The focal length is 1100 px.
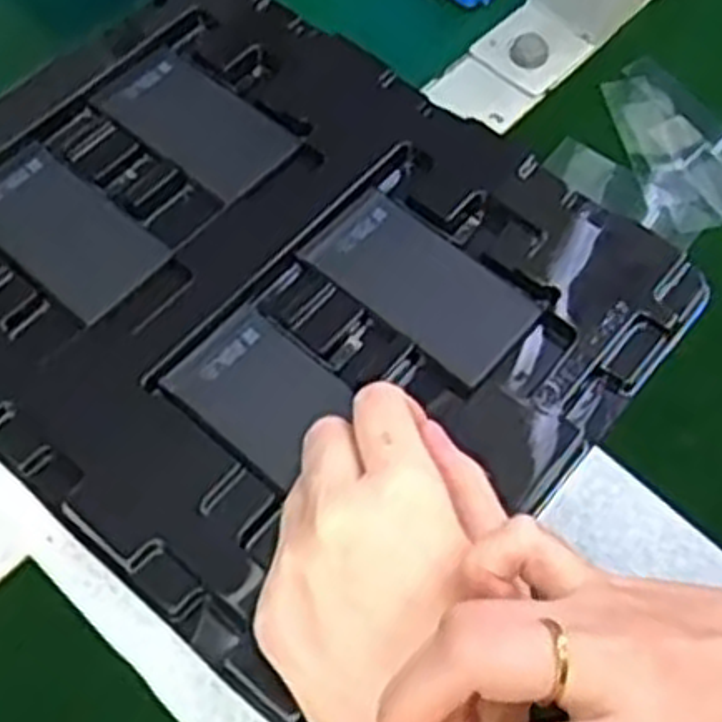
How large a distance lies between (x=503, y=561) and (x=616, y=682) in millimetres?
47

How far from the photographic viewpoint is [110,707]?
0.36m

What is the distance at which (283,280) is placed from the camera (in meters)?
0.42

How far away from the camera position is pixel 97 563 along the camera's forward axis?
1.246 feet

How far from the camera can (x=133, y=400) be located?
0.40 meters

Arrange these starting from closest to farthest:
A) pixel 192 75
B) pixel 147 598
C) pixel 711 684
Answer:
1. pixel 711 684
2. pixel 147 598
3. pixel 192 75

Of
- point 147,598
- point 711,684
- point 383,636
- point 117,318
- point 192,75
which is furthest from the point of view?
point 192,75

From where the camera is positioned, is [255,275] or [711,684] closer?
[711,684]

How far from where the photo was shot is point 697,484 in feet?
1.28

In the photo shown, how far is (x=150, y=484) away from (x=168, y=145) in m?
0.15

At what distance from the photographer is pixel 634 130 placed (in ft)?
1.55

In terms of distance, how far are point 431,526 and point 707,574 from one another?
10.9cm

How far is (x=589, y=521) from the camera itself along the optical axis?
38.4 centimetres

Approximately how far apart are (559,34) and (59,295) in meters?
0.25

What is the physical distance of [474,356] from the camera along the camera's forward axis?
15.92 inches

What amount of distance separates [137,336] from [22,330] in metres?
0.04

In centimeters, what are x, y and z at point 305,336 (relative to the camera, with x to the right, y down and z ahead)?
(-2.1, -0.9, 41.0)

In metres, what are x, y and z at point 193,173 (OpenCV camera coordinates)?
(-0.069, -0.077, 0.447)

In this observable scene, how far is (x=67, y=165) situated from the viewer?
0.46 meters

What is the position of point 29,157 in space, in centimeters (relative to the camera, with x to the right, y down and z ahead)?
(-13.8, -8.5, 45.5)

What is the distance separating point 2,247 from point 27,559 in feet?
0.41

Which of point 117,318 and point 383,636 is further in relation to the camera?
point 117,318

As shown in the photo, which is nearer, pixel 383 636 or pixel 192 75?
pixel 383 636
